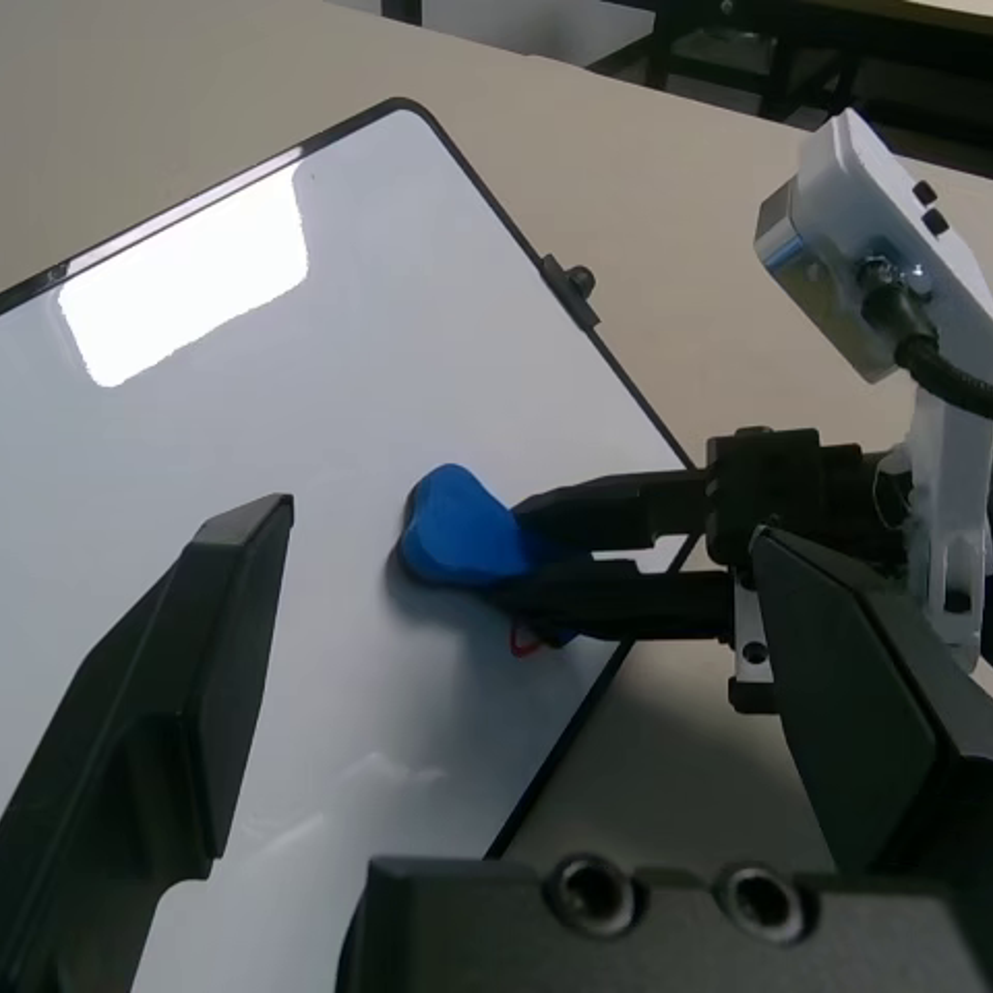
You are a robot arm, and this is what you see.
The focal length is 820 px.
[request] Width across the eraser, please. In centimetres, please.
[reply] 4.4 centimeters
